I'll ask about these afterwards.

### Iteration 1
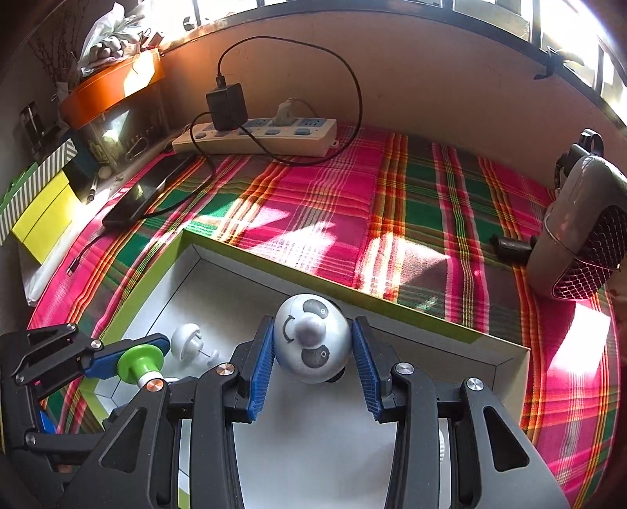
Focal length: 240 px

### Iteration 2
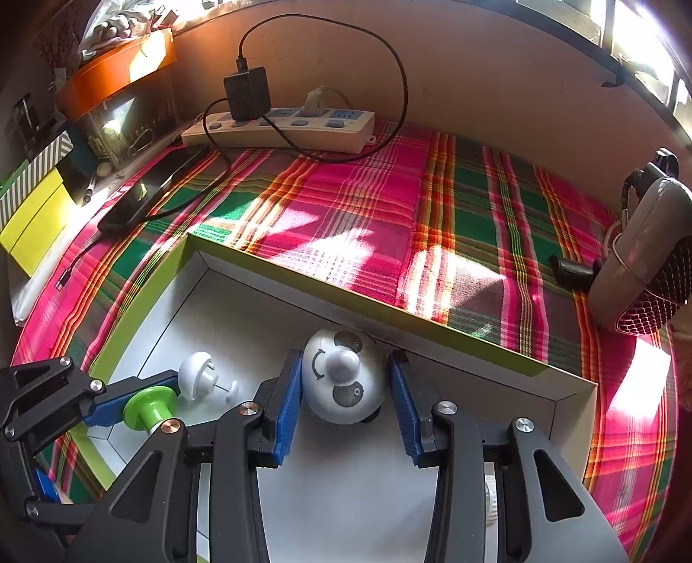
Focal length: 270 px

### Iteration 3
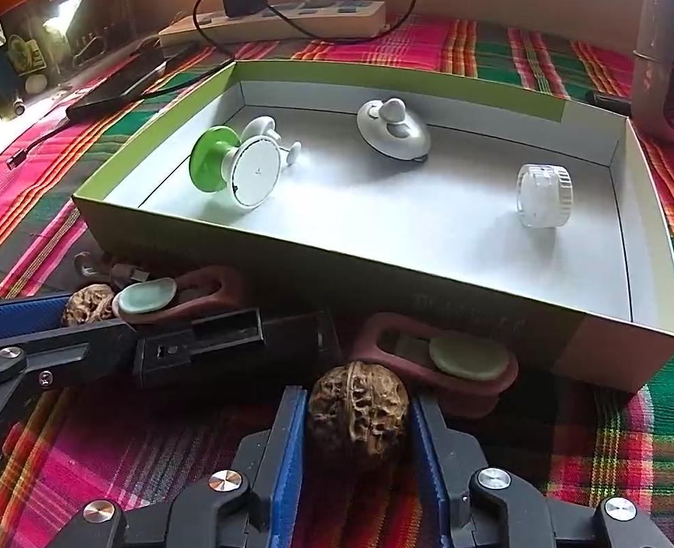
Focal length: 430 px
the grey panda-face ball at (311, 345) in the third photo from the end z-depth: 10.3 centimeters
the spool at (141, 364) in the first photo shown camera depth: 9.9 centimeters
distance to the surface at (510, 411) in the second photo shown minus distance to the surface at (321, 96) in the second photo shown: -14.0 centimeters
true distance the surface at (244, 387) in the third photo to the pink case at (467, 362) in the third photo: 6.7 centimeters
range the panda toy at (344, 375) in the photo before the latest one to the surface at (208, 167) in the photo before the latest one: 27.5 centimeters
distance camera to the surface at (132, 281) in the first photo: 17.7 centimeters
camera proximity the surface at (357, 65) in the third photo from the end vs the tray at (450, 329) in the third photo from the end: the tray at (450, 329) in the third photo from the end
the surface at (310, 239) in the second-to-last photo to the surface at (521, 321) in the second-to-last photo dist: 15.1 centimeters
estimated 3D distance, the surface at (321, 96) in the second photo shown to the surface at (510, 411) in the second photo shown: 34.2 centimeters
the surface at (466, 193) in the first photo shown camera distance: 22.3 centimeters
